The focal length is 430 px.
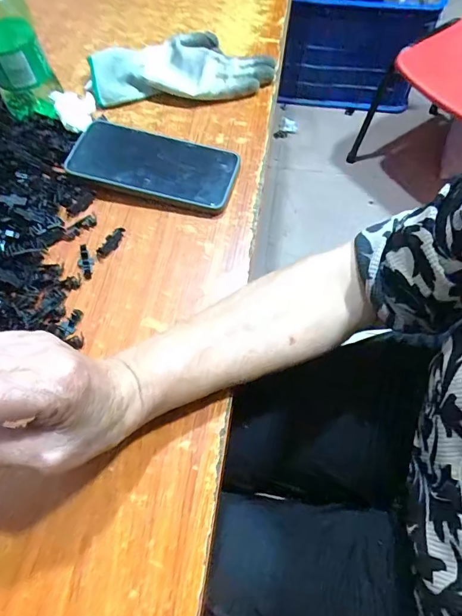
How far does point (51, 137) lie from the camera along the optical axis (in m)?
0.449

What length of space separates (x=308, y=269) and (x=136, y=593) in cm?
25.7

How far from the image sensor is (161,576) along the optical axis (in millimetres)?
277

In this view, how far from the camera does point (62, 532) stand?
0.293m

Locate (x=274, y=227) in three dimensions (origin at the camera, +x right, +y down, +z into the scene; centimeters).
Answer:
(12.2, -22.6, 119.5)

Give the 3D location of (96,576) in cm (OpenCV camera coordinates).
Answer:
(-8.7, 17.5, 27.8)

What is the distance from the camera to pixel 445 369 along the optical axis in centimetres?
29.0

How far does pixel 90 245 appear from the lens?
1.315 feet

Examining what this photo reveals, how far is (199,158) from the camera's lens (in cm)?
43.6

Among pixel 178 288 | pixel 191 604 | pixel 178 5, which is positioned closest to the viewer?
pixel 191 604

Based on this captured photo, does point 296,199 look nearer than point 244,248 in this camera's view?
No

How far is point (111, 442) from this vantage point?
10.50 inches

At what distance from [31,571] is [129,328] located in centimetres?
18.2

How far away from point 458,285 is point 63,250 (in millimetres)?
329

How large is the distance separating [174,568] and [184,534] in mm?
20

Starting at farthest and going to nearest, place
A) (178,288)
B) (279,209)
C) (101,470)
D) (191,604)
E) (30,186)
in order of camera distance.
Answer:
(279,209) > (30,186) > (178,288) > (101,470) > (191,604)

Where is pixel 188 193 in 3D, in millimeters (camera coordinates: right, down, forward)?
(-41, -111, 413)

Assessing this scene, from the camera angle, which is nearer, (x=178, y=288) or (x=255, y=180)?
(x=178, y=288)

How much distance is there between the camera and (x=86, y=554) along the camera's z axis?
28.5 centimetres

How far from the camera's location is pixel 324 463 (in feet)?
1.354

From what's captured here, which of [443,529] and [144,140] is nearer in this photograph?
[443,529]

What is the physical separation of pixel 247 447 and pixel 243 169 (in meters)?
0.283

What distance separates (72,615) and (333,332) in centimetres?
25.5
